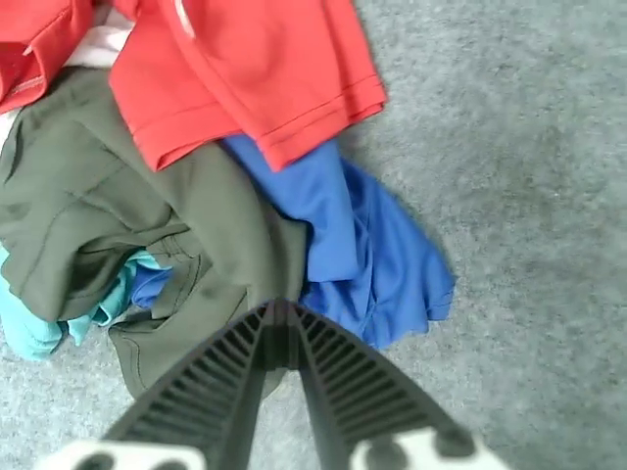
(1) The blue shirt at 367,246 nearer to the lens than point 87,406? Format: JSON
Solution: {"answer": true}
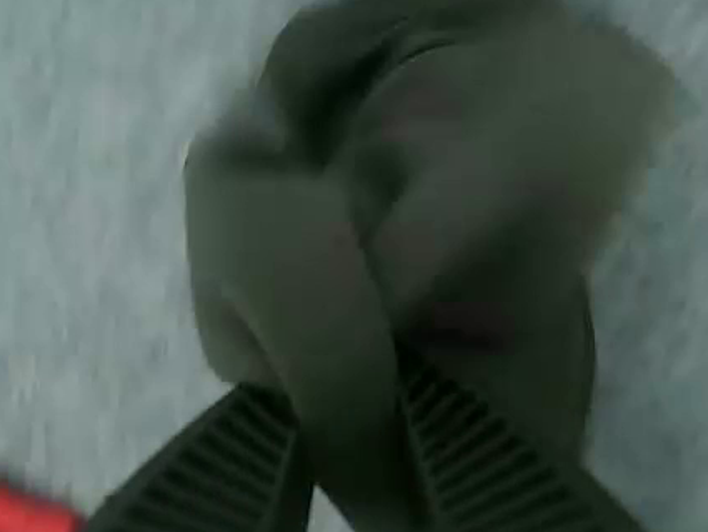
(2) Point 25,35 nearer to the lens than point 615,527? Format: JSON
Solution: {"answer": false}
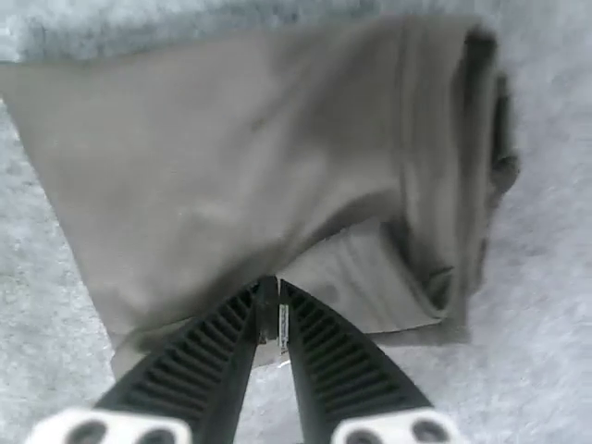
(3) Point 194,227 nearer to the lens than point 558,309? Format: JSON
Solution: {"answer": true}
